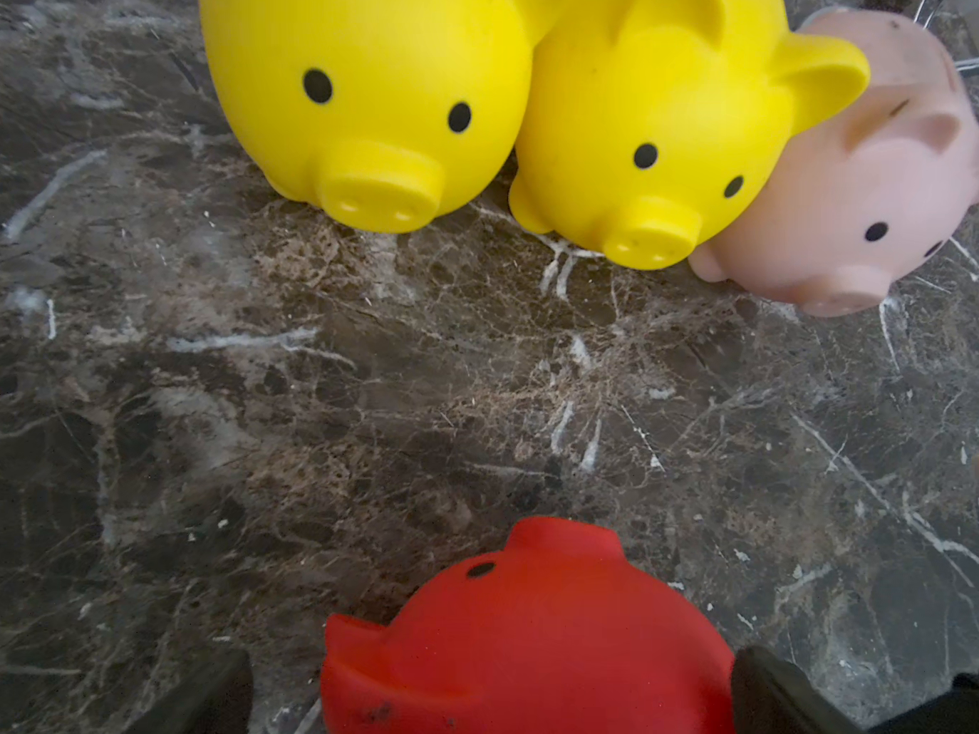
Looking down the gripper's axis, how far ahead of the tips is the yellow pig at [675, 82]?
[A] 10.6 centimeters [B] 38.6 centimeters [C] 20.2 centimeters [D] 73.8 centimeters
[A]
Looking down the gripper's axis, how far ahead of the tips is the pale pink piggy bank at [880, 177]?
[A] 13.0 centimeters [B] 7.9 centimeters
[A]
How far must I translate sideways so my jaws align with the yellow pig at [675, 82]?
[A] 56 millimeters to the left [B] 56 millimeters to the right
[B]
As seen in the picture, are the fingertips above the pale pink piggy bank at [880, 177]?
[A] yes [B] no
[B]
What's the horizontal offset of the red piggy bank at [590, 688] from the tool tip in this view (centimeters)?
1.8 centimeters to the right
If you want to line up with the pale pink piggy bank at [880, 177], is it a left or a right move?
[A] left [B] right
[B]
